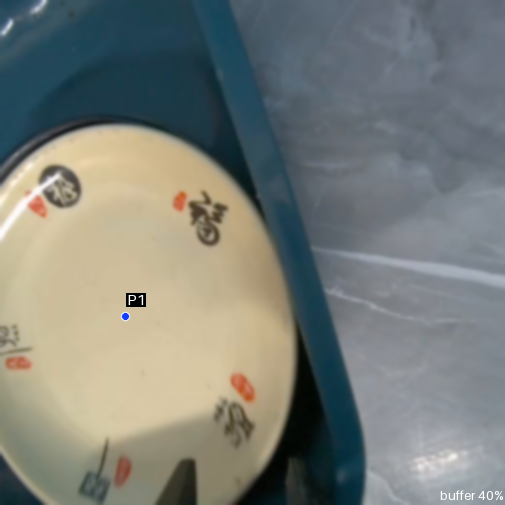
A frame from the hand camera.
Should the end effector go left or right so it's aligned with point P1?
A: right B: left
B: left
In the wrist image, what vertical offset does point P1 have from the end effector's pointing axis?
Up by 11 mm.
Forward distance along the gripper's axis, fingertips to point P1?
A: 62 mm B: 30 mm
A: 62 mm
